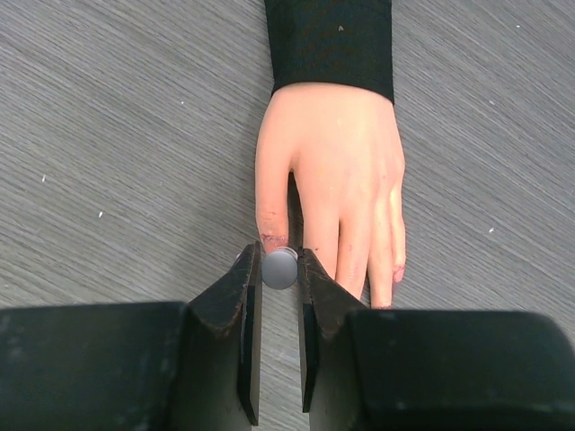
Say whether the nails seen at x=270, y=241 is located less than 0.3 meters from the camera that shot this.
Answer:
yes
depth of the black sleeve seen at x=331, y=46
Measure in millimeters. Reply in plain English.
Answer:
The depth of the black sleeve seen at x=331, y=46 is 174 millimeters.
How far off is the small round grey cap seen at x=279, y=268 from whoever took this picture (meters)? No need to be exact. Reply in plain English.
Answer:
From the lens, the small round grey cap seen at x=279, y=268 is about 0.14 meters away.
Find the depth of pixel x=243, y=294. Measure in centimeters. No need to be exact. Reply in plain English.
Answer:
In this image, the depth of pixel x=243, y=294 is roughly 9 centimeters.
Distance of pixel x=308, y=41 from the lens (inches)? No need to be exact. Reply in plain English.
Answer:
Pixel x=308, y=41 appears at a camera distance of 7 inches.
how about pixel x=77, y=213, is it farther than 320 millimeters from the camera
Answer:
no
